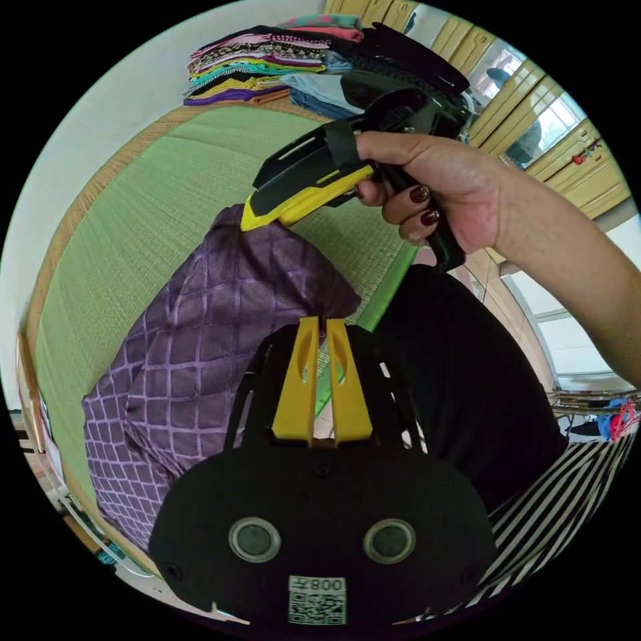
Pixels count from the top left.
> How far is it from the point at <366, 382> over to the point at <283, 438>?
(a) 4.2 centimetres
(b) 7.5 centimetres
(a) 4.2 centimetres
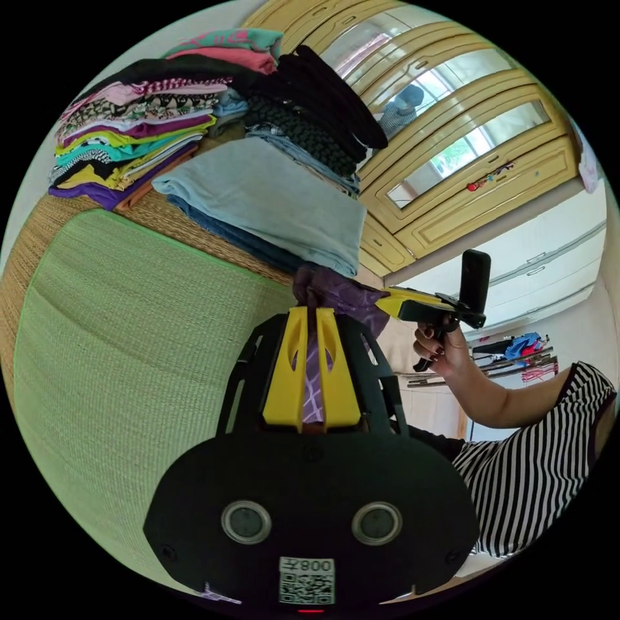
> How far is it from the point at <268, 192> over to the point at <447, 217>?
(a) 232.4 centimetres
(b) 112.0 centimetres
(b) 112.0 centimetres
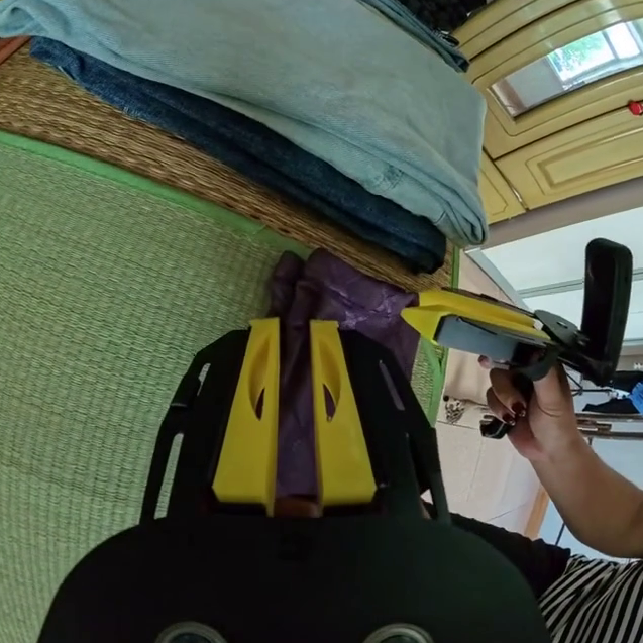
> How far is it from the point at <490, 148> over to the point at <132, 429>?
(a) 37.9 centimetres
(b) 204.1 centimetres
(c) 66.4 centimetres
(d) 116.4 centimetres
(d) 116.4 centimetres
